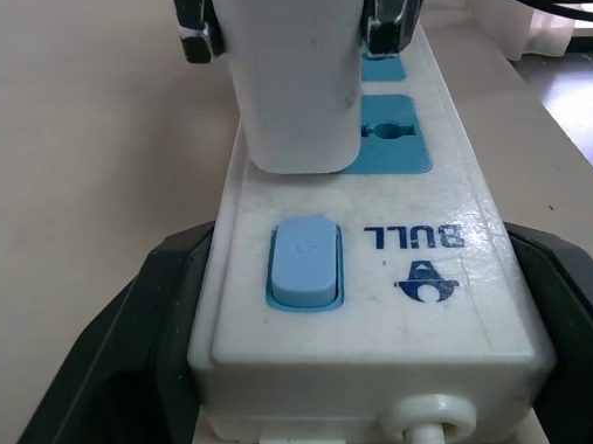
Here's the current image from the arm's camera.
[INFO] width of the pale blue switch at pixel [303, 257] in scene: 1.1 cm
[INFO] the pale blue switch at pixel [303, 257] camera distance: 7.6 cm
